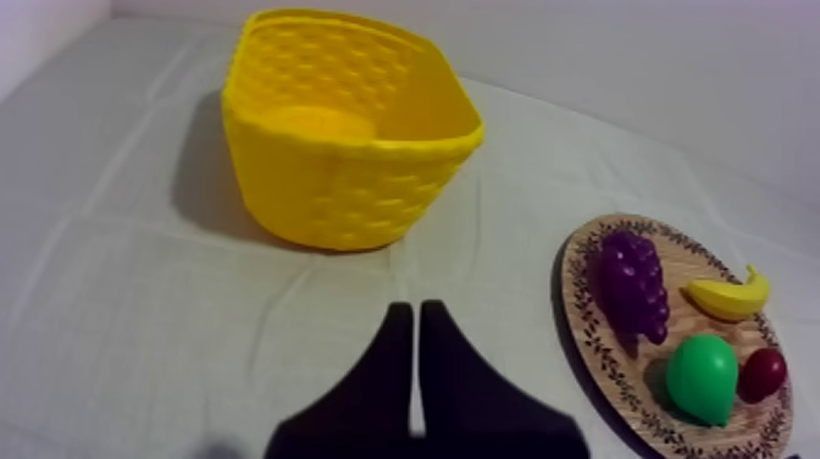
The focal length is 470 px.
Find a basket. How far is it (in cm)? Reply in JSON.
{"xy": [337, 99], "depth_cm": 49.6}
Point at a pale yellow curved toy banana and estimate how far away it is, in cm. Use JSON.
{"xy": [727, 300], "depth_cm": 42.8}
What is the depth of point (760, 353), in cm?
36.8
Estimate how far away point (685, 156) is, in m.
0.751
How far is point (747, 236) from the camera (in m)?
0.621
